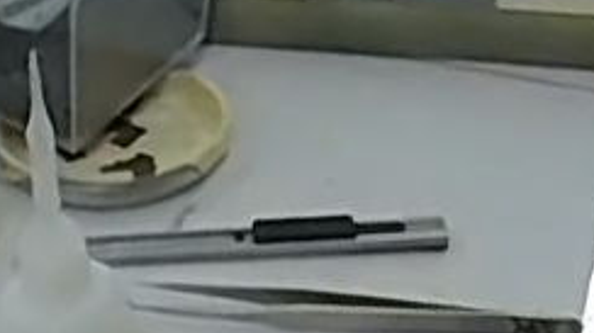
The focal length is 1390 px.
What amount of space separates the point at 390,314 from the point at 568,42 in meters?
0.163

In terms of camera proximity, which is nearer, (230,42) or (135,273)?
(135,273)

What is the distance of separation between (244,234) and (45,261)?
0.123 m

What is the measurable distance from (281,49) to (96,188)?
4.48 inches

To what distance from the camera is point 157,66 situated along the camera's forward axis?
0.513m

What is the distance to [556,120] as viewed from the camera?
51.7 cm

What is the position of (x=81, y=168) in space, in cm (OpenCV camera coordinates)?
(-7.3, 0.1, 46.8)

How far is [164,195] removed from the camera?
453 mm

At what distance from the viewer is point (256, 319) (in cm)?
40.8

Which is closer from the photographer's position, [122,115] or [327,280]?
[327,280]

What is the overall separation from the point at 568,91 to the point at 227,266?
0.165 metres

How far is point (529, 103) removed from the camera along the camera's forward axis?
520mm

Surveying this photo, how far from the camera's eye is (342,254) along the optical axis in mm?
429

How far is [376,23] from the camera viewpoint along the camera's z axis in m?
0.525

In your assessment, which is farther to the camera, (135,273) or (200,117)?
(200,117)

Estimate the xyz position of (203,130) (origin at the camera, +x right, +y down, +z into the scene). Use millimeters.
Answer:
(-33, -13, 488)

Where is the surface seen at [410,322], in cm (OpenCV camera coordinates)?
(3.3, 4.5, 40.6)

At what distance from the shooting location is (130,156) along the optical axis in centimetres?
47.6

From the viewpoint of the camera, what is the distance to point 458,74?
20.72 inches

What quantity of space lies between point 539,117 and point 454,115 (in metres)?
0.031

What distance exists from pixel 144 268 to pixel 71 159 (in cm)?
6.5
